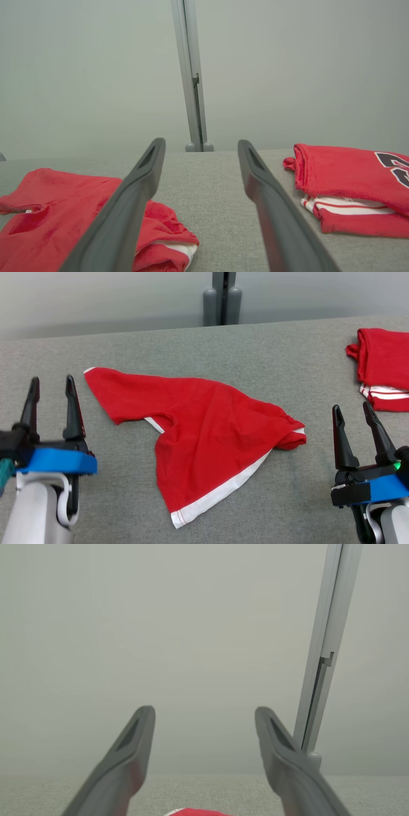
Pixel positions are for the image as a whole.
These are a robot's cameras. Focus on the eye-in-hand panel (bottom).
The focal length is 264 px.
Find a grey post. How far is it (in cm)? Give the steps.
Pixel: (332, 619)
Edges: (312, 627), (342, 633)
Size in the image = √((342 − 312)² + (633 − 627)²) = 31 px
Actual size ≈ 7.0 cm
Distance = focal length × actual size ÷ size in the image = 264 × 7.0 ÷ 31 = 59.6 cm
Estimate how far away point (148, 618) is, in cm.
55.8
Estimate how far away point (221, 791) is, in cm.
35.7
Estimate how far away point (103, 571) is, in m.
0.523
